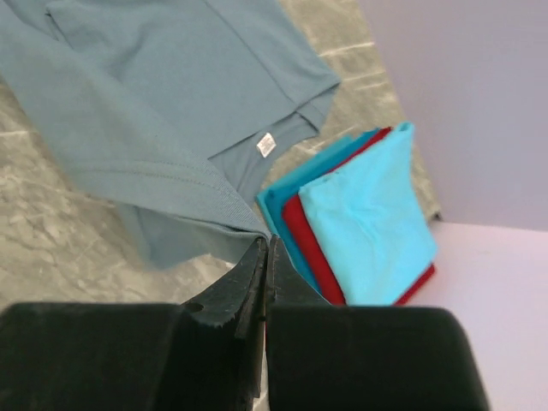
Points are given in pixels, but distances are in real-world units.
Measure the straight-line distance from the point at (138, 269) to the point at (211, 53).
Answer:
Roughly 25.0 cm in a straight line.
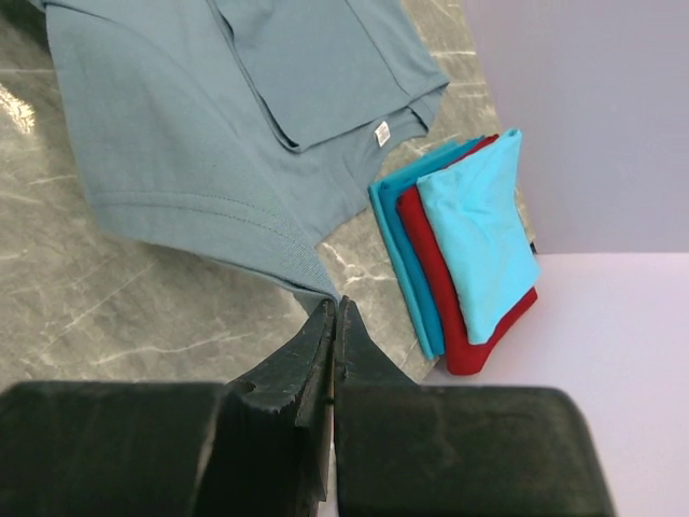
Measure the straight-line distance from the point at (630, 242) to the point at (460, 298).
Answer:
Roughly 33.8 cm in a straight line.
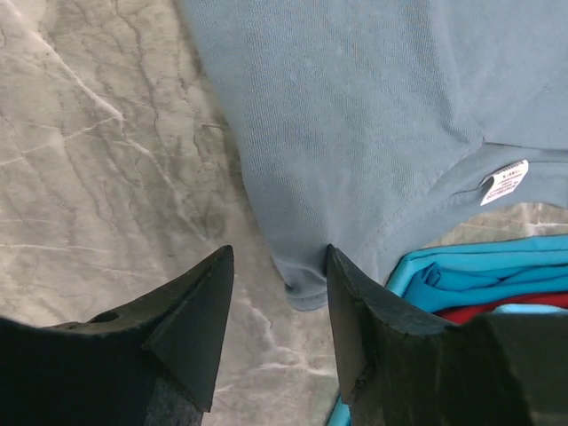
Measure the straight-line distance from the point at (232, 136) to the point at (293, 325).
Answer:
Roughly 12.2 cm in a straight line.
